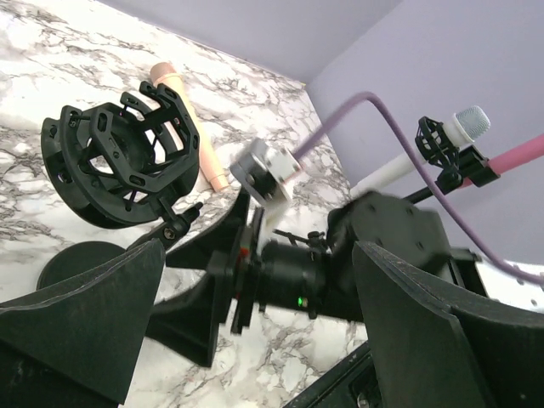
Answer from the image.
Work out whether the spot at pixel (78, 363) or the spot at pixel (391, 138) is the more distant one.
The spot at pixel (391, 138) is farther.

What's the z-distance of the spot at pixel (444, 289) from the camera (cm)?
Estimated at 8.9 centimeters.

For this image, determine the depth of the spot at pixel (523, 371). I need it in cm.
Maybe 5.4 centimeters.

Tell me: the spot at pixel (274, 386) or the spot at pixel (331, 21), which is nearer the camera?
I'd say the spot at pixel (274, 386).

